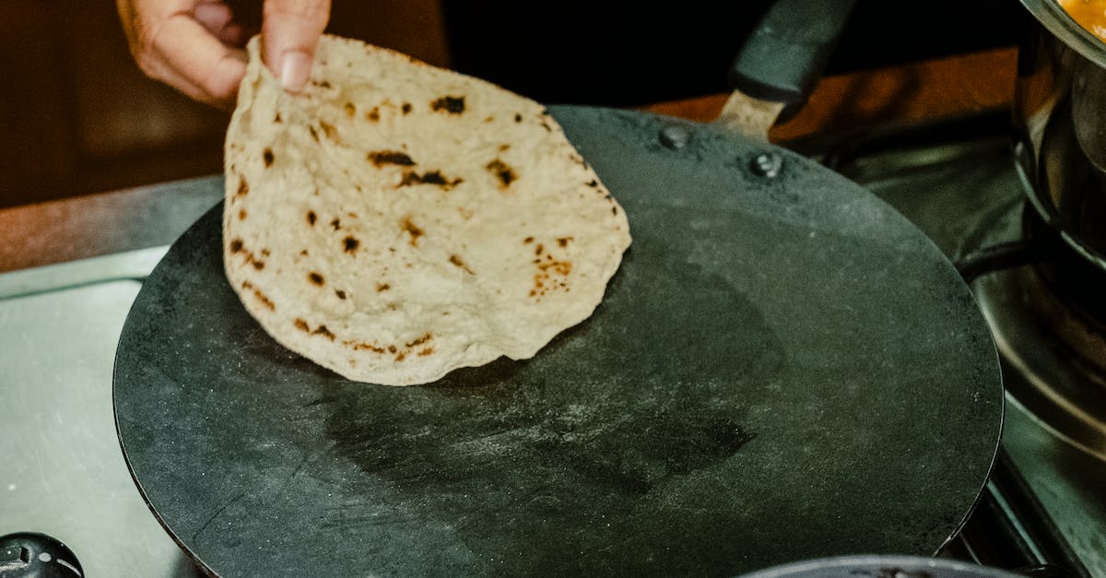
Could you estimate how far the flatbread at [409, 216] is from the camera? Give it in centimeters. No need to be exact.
53
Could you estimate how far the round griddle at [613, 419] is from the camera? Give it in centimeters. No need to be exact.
48
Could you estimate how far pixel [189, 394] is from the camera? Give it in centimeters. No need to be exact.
47
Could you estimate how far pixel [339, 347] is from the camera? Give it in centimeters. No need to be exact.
49
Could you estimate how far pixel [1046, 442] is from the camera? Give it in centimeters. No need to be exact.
50
